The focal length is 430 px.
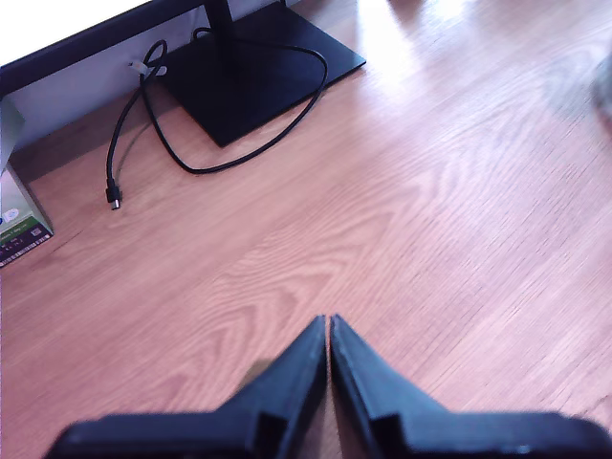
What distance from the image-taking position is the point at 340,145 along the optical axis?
395mm

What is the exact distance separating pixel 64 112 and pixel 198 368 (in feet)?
1.091

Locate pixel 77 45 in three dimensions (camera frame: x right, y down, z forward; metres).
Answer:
(-0.174, -0.141, 0.322)

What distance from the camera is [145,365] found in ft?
0.962

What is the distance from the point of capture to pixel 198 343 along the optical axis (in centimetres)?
29.8

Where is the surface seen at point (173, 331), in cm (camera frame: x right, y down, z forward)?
(-9.8, 6.8, 30.6)

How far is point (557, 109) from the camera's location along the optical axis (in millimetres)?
387

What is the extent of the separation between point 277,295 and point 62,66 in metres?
0.236

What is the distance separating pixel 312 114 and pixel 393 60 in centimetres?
11.4

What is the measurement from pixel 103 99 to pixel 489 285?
1.423 feet

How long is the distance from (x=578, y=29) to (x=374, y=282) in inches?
14.55

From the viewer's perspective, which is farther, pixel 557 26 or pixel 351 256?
pixel 557 26

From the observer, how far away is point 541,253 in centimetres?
30.5

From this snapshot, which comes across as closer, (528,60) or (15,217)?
(15,217)

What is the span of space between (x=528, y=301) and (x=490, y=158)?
13.4 cm

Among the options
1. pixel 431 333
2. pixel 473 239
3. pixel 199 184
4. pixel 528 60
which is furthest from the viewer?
pixel 528 60

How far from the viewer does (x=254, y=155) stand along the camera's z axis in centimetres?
40.0

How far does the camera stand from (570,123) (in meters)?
0.375

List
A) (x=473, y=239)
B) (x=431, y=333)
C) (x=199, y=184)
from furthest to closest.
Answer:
(x=199, y=184)
(x=473, y=239)
(x=431, y=333)

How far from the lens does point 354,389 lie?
3.46 inches

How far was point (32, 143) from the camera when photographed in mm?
450

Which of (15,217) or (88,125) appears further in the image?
(88,125)

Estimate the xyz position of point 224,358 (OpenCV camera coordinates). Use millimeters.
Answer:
(-59, 83, 290)
